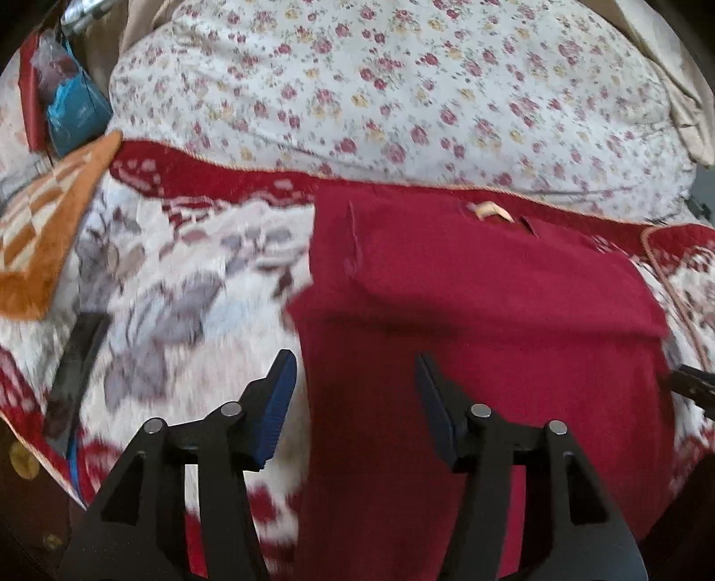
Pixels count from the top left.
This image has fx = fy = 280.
### Looking at this photo, is pixel <361, 334> farther from the camera than pixel <330, 151>?
no

### Looking at this photo, is pixel <358, 279> farther from the camera than pixel <245, 196>?
no

### Looking at this photo, is pixel <291, 314> farther from the camera than pixel <546, 175>?
no

### I'd like the distance from the camera to pixel <204, 166>. Give it in cm. Digits only.
38.1

### If I drew a straight line from pixel <204, 166> to pixel <361, 334>, how long would it be? Give it in cm. Digits only.
40.9

